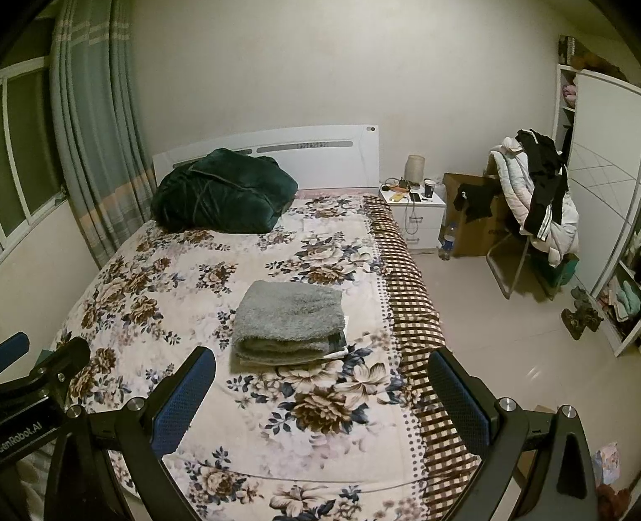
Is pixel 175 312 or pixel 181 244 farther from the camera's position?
pixel 181 244

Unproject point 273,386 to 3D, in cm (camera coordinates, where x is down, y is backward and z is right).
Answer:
(35.8, -65.9, -13.5)

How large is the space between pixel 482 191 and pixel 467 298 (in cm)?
80.2

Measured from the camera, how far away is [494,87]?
140.0cm

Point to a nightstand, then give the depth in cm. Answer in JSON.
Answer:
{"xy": [418, 214], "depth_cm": 176.1}

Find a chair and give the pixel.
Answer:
[519, 261]

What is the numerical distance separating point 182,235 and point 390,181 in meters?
1.60

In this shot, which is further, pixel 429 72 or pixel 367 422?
pixel 429 72

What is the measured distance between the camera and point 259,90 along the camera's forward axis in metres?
1.57

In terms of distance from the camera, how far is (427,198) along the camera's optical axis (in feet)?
5.79

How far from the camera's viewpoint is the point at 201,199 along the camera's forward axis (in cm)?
137.1

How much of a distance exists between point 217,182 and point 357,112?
1.14 m

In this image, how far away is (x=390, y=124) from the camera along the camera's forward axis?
1725 millimetres

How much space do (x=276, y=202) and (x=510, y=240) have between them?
1.93 m

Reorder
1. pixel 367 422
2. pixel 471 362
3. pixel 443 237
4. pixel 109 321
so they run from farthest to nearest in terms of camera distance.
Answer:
pixel 443 237
pixel 471 362
pixel 109 321
pixel 367 422

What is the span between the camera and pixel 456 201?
1.70m

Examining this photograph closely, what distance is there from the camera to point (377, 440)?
0.51 metres

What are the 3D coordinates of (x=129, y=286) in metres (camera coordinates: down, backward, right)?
(0.120, -1.036, -0.974)

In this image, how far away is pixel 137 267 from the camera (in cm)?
116.6
